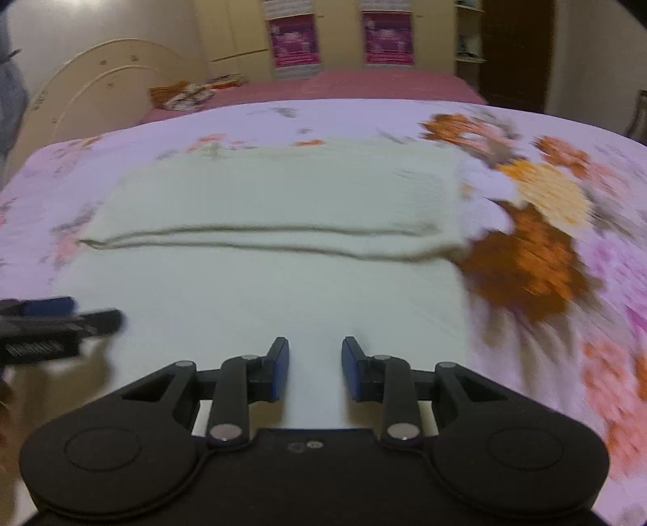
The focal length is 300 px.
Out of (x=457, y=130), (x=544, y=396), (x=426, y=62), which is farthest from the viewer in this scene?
(x=426, y=62)

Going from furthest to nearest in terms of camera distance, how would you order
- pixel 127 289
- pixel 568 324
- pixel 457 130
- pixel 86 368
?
pixel 457 130 > pixel 127 289 > pixel 86 368 > pixel 568 324

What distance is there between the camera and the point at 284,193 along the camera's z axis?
0.268m

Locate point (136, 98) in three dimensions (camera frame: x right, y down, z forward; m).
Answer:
(-1.107, -1.084, 1.360)

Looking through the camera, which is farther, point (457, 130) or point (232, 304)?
point (457, 130)

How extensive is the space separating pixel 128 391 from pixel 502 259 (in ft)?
0.746

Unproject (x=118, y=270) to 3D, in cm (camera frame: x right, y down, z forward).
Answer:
(-18.6, -0.5, 23.8)

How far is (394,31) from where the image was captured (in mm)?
1661

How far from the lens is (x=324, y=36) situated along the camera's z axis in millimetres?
1788

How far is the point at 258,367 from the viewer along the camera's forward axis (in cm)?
10.0

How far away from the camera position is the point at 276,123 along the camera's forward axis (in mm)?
393

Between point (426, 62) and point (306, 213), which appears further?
point (426, 62)

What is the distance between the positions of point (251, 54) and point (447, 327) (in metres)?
2.674

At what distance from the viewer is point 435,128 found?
33.3cm

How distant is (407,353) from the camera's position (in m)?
0.157

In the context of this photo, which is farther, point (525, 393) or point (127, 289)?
point (127, 289)

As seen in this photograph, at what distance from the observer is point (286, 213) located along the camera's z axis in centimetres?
24.7

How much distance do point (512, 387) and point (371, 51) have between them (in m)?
2.491

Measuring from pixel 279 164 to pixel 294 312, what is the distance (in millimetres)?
191

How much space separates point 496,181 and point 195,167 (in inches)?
13.56

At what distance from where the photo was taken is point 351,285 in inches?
7.58

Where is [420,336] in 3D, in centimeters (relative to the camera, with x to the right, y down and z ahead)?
(5.8, 3.5, 16.2)

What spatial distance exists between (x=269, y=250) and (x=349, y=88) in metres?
1.414
